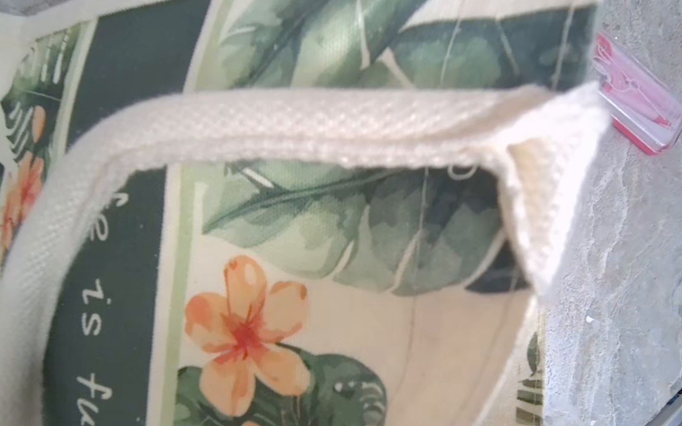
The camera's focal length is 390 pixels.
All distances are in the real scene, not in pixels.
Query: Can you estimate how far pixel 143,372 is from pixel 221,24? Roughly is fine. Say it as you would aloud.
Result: Ten centimetres
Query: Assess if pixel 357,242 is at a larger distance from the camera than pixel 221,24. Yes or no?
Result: No
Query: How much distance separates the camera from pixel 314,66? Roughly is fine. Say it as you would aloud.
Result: Eleven centimetres
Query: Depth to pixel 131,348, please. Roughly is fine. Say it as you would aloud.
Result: Twelve centimetres
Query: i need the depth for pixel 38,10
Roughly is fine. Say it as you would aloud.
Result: Thirty-one centimetres
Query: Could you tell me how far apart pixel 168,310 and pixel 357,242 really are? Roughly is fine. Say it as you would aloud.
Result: Six centimetres
